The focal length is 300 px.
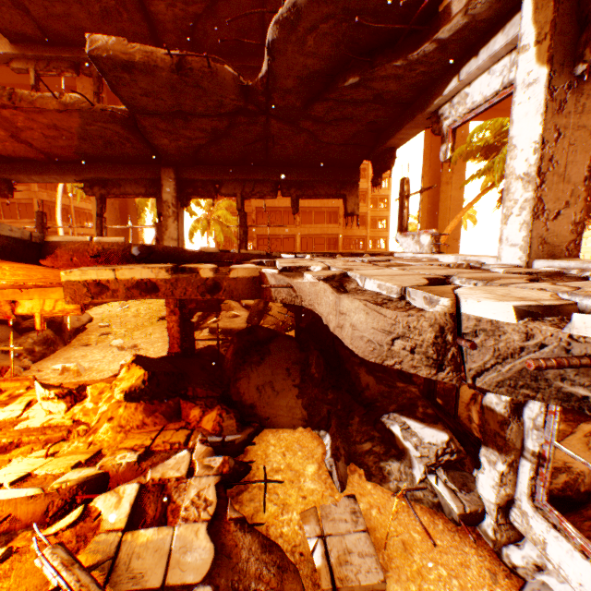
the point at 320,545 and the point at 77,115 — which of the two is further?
the point at 77,115

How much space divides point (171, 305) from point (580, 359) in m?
7.71

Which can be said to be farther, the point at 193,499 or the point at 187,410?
the point at 187,410

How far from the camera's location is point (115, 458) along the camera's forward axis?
424 centimetres

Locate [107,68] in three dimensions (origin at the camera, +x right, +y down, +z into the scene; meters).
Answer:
(-2.74, -3.30, 4.30)

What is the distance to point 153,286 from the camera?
3.13 m

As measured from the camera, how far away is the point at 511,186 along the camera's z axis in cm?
312

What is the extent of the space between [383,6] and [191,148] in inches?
180

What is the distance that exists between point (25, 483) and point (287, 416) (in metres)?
3.79

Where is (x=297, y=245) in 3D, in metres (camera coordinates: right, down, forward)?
(0.26, -5.75, 33.75)

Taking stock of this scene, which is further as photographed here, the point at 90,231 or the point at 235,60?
the point at 90,231

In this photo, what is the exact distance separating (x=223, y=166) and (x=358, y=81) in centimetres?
432

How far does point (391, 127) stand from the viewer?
6105mm

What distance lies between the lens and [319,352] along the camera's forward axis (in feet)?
20.5

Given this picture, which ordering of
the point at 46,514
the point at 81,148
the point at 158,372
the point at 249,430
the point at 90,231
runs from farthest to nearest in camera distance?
the point at 90,231 > the point at 81,148 > the point at 158,372 > the point at 249,430 > the point at 46,514

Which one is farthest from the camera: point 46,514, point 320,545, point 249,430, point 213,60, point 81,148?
point 213,60

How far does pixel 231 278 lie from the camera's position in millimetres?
3189

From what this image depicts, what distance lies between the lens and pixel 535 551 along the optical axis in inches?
128

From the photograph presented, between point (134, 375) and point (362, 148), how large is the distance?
678cm

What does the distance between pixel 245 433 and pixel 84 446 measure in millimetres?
2771

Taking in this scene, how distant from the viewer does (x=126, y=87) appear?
4.68 metres

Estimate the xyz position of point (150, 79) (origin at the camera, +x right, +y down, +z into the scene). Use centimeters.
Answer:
(-223, -330, 453)

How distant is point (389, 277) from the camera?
2.05 m
